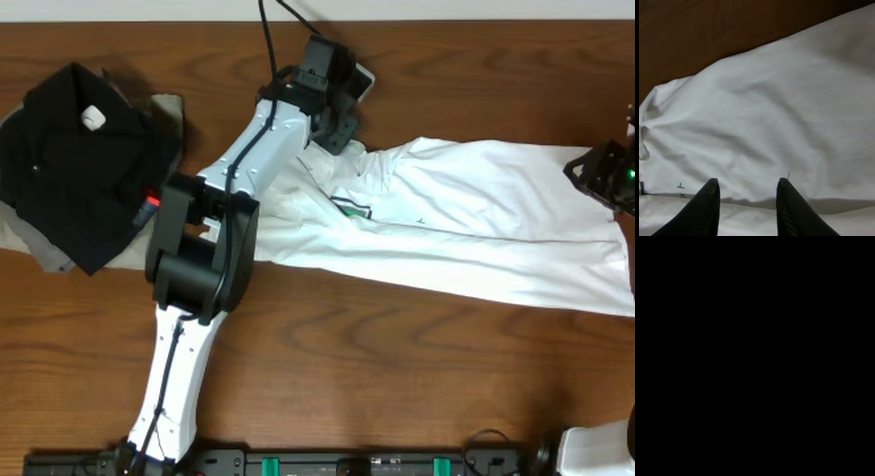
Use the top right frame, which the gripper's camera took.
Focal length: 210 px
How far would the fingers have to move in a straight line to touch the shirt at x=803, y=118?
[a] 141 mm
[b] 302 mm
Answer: [a]
